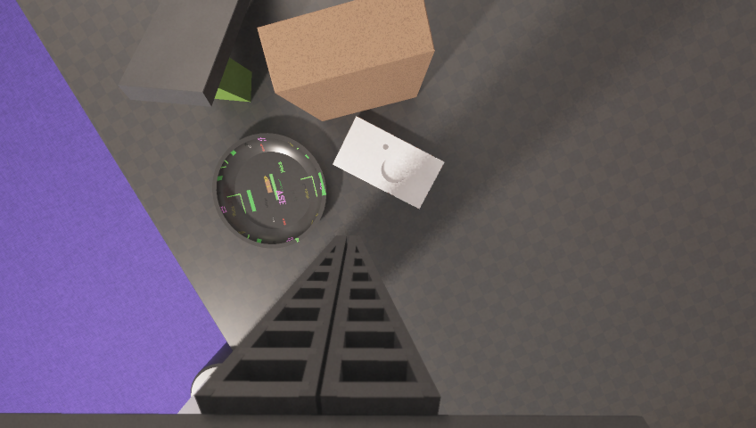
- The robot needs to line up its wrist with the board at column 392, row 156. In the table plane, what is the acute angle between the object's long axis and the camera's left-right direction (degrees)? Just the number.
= 27
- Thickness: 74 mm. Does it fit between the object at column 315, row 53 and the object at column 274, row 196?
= no
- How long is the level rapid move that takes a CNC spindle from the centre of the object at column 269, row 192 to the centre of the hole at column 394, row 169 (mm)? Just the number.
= 147
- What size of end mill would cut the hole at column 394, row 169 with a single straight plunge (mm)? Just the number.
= 31
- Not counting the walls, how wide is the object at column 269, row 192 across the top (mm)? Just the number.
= 123
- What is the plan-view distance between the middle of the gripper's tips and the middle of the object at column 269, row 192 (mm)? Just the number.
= 125
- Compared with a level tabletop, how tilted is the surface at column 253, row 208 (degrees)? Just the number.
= 0
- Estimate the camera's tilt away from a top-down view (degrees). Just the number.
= 9
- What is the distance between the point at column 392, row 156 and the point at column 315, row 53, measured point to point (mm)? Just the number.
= 184
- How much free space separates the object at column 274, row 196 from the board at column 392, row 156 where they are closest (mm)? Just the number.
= 15
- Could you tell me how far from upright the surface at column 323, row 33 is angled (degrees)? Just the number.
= 90
